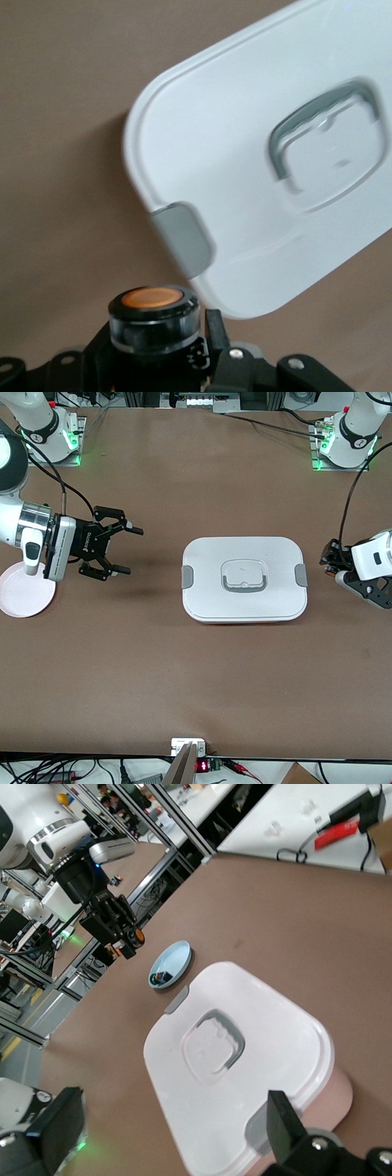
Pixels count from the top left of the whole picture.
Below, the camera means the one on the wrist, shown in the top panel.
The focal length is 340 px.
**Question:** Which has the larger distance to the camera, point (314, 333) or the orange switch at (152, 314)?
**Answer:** point (314, 333)

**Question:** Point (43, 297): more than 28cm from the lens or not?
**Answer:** yes

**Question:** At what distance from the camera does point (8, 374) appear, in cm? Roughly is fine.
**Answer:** ~10cm

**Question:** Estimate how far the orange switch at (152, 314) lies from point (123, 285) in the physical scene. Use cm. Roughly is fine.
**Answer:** ~32cm

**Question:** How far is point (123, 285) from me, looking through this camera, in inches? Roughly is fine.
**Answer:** ~17in

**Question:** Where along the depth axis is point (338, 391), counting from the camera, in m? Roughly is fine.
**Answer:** ~0.10m

